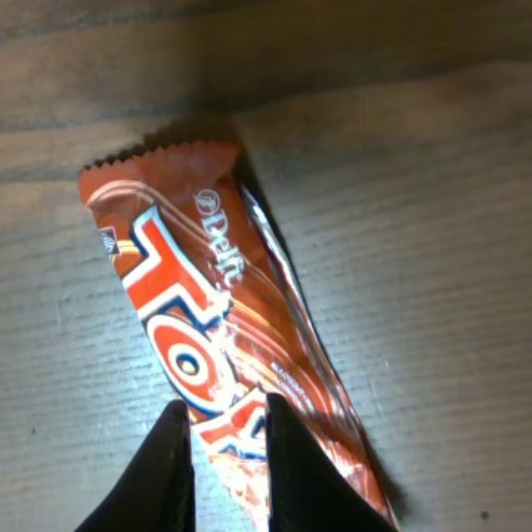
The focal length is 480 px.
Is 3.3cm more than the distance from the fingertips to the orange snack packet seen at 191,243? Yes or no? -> No
